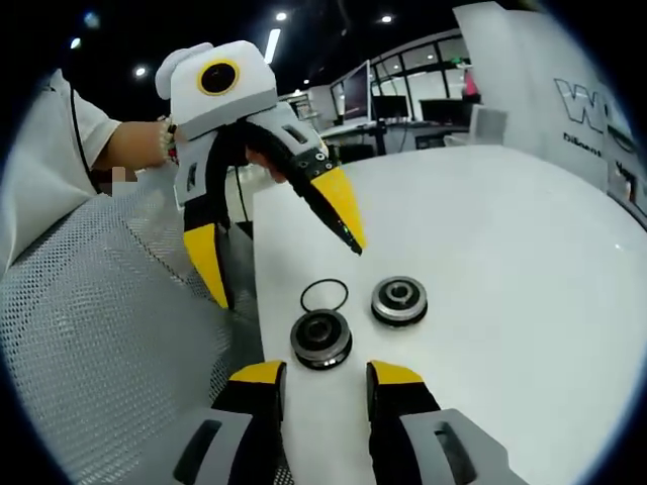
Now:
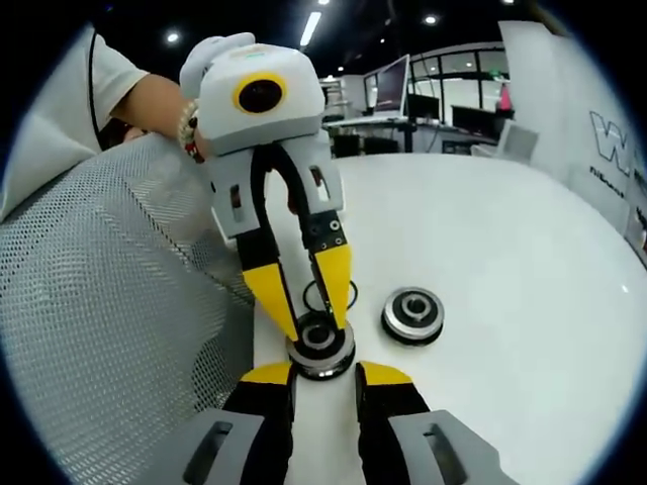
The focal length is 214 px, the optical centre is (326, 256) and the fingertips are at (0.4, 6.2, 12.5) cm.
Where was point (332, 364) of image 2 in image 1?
[332, 353]
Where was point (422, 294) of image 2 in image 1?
[404, 281]
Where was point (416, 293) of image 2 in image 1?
[398, 281]
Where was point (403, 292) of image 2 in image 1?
[387, 282]
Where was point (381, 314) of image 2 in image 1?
[370, 304]
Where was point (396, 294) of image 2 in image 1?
[381, 285]
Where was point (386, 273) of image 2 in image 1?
[371, 267]
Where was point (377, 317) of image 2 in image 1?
[367, 307]
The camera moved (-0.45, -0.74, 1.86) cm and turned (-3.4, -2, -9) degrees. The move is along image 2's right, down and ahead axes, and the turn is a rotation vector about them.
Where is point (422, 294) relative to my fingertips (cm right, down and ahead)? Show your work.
Same point in image 1: (404, 281)
Lens distortion: too large to triangulate
Depth: about 13.5 cm
Right of the camera: about 6.6 cm
Down from the camera: about 2.6 cm
Offset = (right, down, depth) - fingertips = (6.6, 2.6, 13.5) - (0.4, 6.2, 12.5) = (6.2, -3.6, 1.0) cm
Between the fingers? no
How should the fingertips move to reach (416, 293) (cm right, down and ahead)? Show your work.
Same point in image 1: (398, 281)
Lens distortion: too large to triangulate
Depth: about 13.6 cm
Right of the camera: about 6.1 cm
Down from the camera: about 2.5 cm
Offset = (right, down, depth) - fingertips = (6.1, 2.5, 13.6) - (0.4, 6.2, 12.5) = (5.7, -3.7, 1.1) cm
Between the fingers? no
